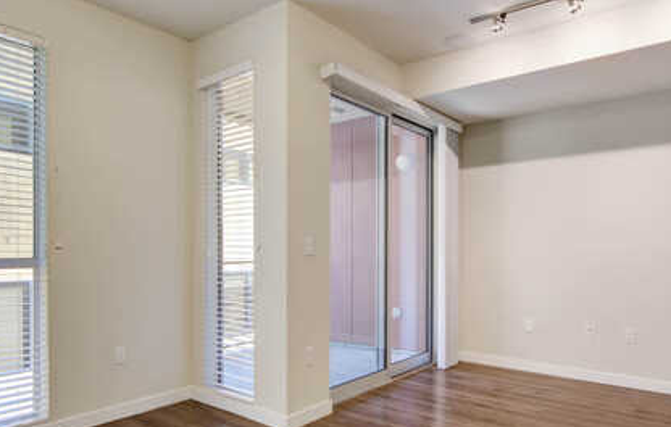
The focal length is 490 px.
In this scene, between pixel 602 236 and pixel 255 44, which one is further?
pixel 602 236

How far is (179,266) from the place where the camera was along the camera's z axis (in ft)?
12.5

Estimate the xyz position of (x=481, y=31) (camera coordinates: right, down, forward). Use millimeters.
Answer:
(1086, -1340, 3685)

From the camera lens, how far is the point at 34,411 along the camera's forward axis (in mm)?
2977

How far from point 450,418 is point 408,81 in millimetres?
2774

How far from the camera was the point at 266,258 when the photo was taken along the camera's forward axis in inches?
131

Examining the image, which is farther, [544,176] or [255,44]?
[544,176]

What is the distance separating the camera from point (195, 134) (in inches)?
155

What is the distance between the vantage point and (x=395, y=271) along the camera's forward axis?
4.56 meters

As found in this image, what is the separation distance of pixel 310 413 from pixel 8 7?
10.2ft

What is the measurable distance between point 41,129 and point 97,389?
1706 mm

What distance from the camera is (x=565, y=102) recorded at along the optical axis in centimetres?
434

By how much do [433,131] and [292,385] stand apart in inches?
115

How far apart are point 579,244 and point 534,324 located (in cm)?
87

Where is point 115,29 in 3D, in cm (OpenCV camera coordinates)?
(-151, -126, 352)

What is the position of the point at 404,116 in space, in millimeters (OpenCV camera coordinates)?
(624, -861, 4458)

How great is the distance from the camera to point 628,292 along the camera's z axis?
4.10m

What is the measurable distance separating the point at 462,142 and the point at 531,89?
4.00ft

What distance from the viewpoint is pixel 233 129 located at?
12.1 feet

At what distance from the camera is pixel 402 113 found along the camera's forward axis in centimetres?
437

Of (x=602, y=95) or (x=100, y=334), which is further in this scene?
(x=602, y=95)
